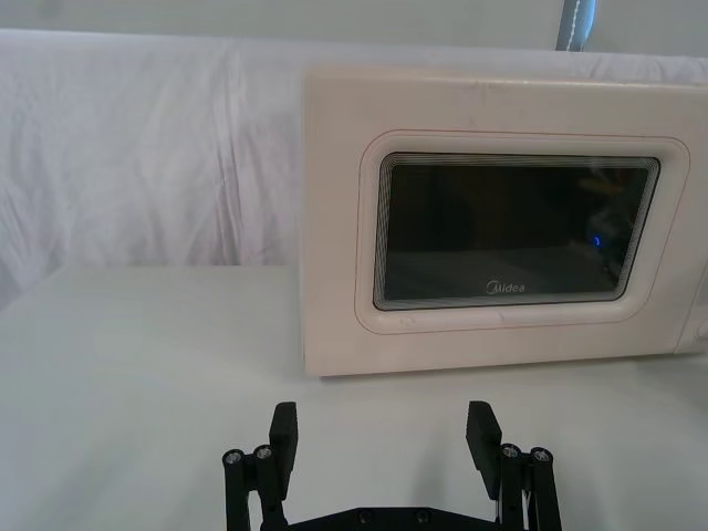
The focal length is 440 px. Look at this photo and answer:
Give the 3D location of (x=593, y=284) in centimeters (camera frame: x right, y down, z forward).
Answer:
(21.1, 1.6, 38.8)

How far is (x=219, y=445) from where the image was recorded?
32.7 centimetres

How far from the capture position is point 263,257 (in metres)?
0.71

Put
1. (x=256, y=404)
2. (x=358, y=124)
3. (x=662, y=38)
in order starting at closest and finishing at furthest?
(x=358, y=124) → (x=256, y=404) → (x=662, y=38)

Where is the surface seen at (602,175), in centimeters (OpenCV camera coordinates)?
(19.4, -7.2, 34.4)

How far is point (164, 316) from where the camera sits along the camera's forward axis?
496 mm

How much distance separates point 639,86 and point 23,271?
822 mm

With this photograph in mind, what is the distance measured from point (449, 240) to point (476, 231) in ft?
0.07

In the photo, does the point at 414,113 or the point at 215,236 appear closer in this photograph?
the point at 414,113

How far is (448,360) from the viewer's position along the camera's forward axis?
38.5 cm

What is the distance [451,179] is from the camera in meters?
0.33

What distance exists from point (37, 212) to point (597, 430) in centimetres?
76.4

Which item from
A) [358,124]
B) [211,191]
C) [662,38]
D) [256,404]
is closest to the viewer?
[358,124]

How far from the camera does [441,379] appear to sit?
396 mm

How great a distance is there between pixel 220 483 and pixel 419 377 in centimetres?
18.8

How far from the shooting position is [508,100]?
300 mm

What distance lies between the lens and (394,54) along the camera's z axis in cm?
62.0

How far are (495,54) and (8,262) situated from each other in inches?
31.53

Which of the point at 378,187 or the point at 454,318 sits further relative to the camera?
the point at 454,318

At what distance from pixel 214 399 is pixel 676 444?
37.0cm

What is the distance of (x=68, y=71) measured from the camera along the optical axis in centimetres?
59.0

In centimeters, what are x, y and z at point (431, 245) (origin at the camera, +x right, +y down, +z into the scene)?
(5.9, -1.7, 34.6)

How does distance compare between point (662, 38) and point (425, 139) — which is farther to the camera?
point (662, 38)
